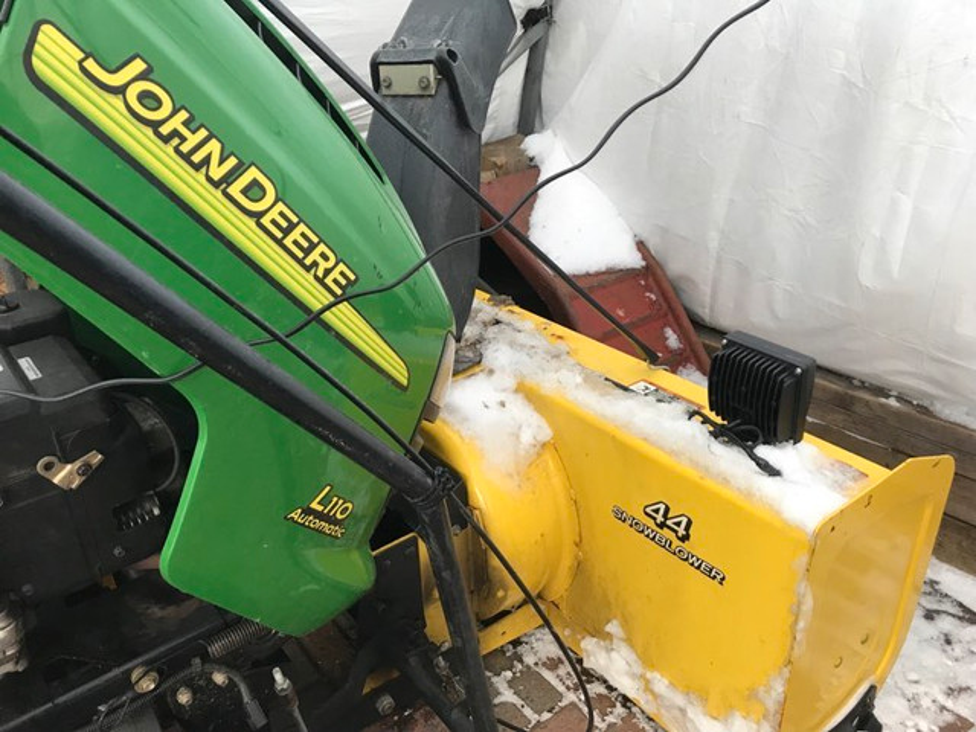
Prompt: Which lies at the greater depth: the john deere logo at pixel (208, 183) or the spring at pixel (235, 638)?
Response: the spring

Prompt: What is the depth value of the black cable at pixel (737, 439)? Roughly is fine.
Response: around 166 centimetres

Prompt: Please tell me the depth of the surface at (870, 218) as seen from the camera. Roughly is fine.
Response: around 228 centimetres

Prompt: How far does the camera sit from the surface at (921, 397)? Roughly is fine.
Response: around 234 centimetres

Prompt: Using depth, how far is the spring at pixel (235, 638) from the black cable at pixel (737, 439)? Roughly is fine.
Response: around 70 centimetres

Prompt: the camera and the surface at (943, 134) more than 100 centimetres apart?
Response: yep

